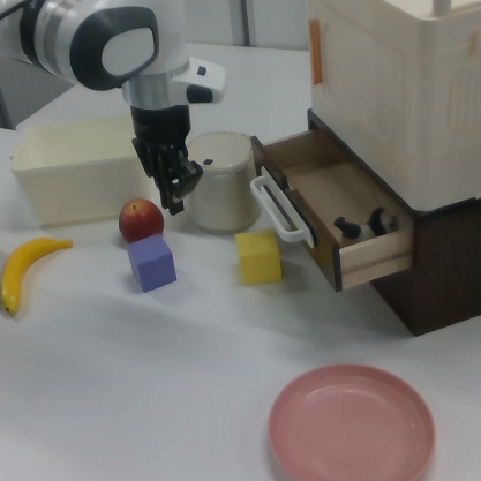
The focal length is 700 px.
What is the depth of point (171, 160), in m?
0.903
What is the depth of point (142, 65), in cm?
76.5
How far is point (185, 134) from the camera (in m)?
0.888
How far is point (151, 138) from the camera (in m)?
0.876
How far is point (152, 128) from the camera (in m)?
0.866
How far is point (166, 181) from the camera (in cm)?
92.6
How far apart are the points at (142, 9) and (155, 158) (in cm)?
23.5
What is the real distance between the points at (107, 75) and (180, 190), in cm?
22.3
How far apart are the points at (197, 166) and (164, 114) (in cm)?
8.3
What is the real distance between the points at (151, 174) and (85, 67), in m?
0.268
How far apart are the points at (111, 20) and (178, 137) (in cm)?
20.1
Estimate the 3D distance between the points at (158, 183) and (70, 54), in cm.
28.2
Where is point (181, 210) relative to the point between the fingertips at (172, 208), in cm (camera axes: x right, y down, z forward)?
1.4, 0.3, -1.7
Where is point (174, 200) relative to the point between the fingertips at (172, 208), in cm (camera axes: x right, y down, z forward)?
0.5, -1.1, -3.2
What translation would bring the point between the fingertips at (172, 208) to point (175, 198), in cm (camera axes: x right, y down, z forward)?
0.7, -1.3, -3.6
